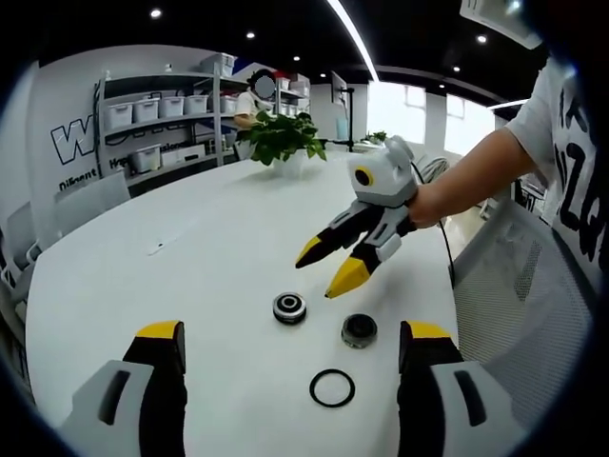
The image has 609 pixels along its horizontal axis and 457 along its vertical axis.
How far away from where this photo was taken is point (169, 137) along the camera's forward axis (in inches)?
80.95

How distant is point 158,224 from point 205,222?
0.531 ft

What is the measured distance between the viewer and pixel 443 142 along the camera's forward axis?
159.84 inches

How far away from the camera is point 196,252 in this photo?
364 mm

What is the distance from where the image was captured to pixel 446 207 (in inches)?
8.75

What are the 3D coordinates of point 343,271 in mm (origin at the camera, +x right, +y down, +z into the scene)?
(43, 40, 198)

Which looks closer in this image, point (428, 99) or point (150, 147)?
point (150, 147)

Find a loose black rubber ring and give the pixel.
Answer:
(332,387)

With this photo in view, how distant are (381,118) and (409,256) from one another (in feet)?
18.517

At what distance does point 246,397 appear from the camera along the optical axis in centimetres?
14.7

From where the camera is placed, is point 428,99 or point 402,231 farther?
point 428,99

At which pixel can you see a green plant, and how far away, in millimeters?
(281, 138), 756 millimeters

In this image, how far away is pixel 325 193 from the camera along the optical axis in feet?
2.192

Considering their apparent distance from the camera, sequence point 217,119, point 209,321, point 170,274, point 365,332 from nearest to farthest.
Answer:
point 365,332
point 209,321
point 170,274
point 217,119

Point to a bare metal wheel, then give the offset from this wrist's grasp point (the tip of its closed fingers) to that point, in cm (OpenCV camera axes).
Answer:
(359, 329), offset (6.3, 5.2, 8.9)

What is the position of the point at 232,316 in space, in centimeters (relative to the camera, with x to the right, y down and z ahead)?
(-9.1, 11.2, 24.2)

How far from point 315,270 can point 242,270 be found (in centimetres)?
12.2

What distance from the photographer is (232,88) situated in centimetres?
243.0

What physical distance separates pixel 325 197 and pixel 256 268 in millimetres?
387

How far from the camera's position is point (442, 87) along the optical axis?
3.268 meters
